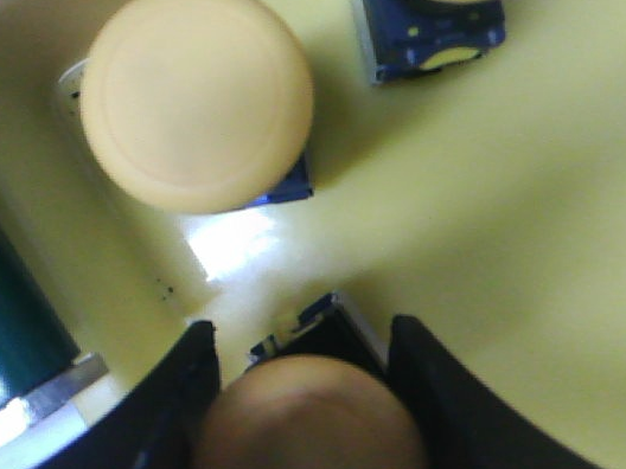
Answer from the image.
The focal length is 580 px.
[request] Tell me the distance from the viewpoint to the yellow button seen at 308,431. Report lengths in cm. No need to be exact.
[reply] around 9 cm
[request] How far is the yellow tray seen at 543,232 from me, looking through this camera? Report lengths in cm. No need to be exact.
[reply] around 17 cm
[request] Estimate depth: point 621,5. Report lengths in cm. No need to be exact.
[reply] around 16 cm
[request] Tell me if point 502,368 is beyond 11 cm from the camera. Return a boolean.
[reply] true
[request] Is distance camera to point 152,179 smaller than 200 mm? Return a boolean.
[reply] true
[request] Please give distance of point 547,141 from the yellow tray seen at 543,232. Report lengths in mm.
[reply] around 26 mm
